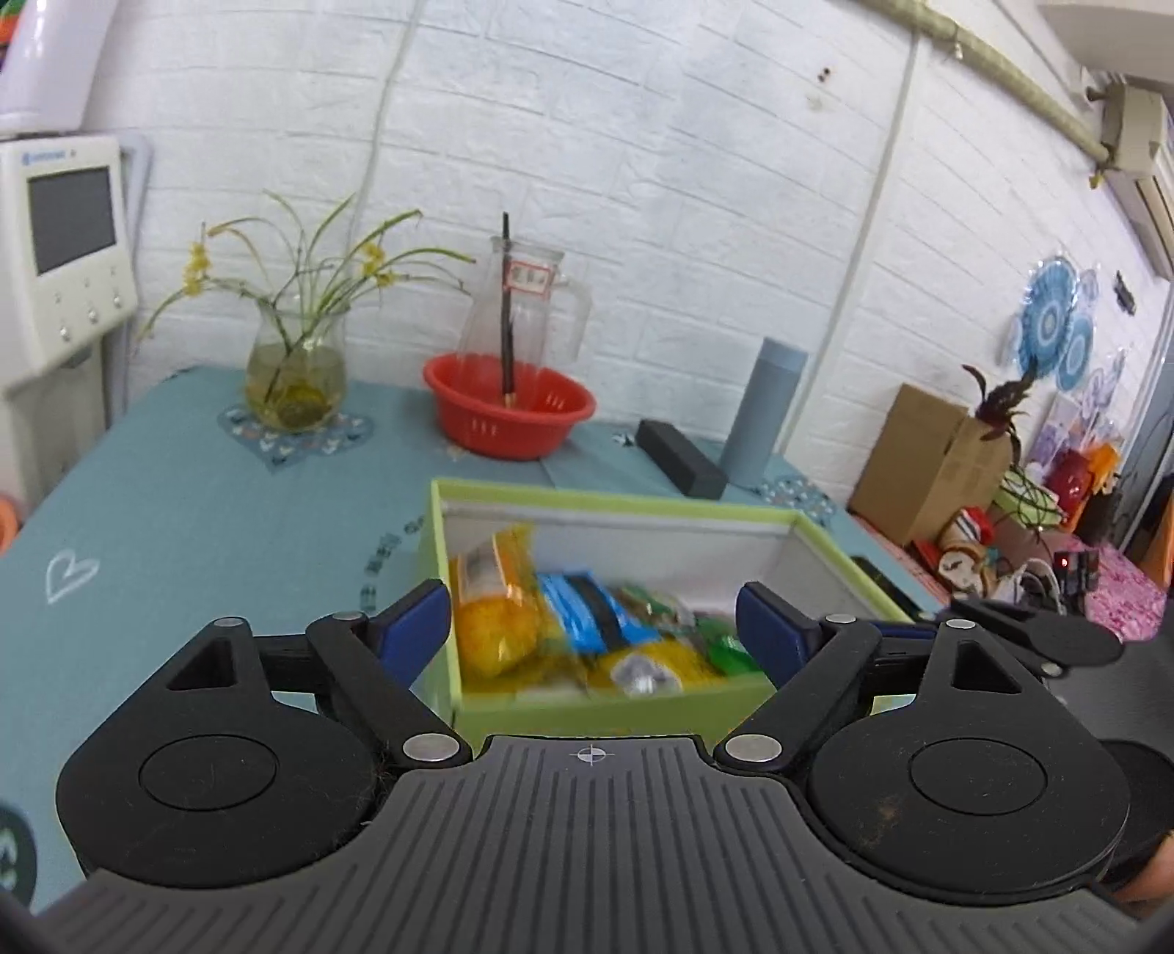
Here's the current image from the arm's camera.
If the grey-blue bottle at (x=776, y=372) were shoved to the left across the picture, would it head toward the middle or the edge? The middle
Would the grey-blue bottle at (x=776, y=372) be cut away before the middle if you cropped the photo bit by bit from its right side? Yes
